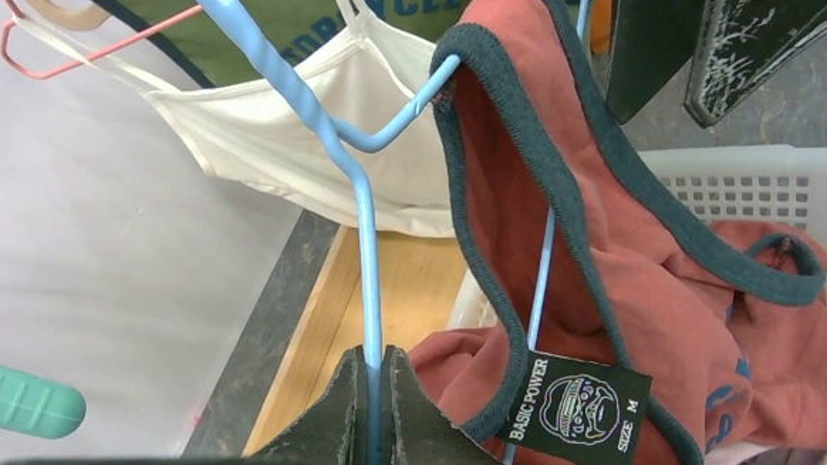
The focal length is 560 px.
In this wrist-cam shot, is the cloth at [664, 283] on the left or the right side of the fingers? To grasp the cloth at [664, 283], the jaws have to slide right.
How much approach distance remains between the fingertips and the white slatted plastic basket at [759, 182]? Projected onto the approach axis, the distance from the fingertips to the white slatted plastic basket comes to 213 millimetres.
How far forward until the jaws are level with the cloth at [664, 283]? To be level with the cloth at [664, 283], the gripper must still advance 74 millimetres.
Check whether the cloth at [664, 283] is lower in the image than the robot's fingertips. No.
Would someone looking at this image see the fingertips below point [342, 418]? No.
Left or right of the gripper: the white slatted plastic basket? Compared with the jaws, the white slatted plastic basket is off to the right.
